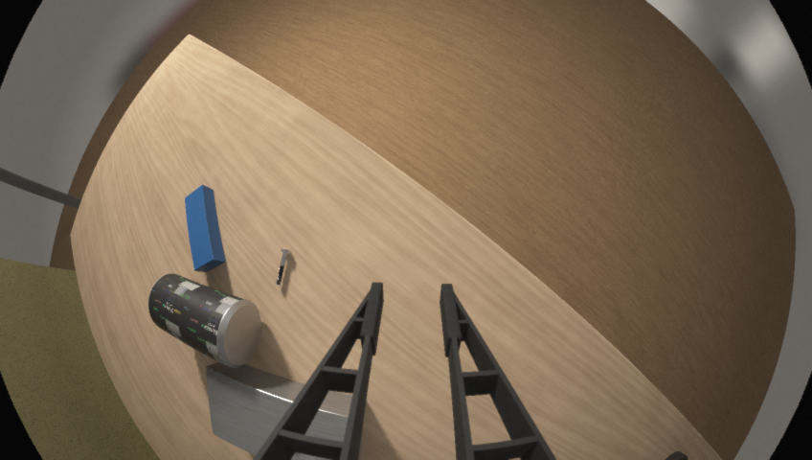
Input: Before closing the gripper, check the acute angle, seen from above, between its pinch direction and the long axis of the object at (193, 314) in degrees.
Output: 7
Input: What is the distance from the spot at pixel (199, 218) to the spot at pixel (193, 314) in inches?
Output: 4.5
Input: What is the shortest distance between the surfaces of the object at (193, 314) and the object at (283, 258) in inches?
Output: 1.2
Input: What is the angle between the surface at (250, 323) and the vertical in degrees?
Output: 0
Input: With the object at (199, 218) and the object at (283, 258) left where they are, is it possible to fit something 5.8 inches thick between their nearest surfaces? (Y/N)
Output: N
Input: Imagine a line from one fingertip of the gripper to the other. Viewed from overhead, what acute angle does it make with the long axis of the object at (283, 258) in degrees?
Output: 79
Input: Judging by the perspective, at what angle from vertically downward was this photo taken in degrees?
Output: 11
